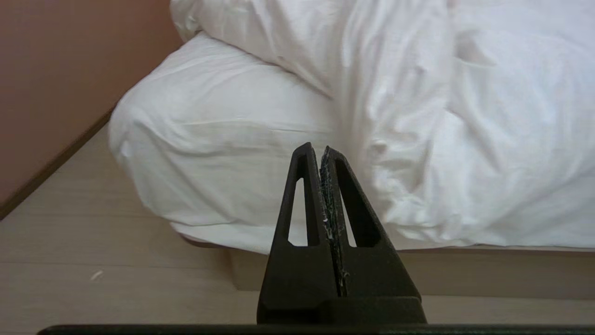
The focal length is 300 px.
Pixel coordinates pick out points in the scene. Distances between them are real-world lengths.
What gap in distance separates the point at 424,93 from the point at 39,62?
57.23 inches

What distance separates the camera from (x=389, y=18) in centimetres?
35.4

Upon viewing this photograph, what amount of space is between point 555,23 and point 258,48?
52.3 cm

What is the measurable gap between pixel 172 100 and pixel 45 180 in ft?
3.425

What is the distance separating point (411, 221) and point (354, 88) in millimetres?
166

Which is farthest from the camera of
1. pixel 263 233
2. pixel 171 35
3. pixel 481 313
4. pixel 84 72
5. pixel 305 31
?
pixel 171 35

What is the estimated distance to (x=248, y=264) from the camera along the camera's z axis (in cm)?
74.1

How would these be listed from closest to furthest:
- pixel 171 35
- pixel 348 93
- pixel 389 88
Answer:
pixel 389 88
pixel 348 93
pixel 171 35

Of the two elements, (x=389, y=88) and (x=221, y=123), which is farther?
(x=221, y=123)

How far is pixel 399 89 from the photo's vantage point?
32.2 cm

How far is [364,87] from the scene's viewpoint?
1.125 feet

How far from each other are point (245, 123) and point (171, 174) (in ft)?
0.572

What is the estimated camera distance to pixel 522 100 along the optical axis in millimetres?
341

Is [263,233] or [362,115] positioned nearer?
[362,115]

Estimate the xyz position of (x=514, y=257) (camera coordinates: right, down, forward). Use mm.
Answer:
(509, 206, 694)

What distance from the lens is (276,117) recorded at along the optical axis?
1.577 feet

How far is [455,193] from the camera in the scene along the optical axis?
0.319 m

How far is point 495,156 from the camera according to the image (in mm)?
320

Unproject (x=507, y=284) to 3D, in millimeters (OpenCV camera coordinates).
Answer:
(543, 299, 767)

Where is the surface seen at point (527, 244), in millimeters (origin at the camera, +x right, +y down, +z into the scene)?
(427, 141, 550)

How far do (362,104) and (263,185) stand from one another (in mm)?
247

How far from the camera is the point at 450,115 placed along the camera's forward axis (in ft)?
1.132

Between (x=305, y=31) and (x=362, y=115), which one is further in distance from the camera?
(x=305, y=31)
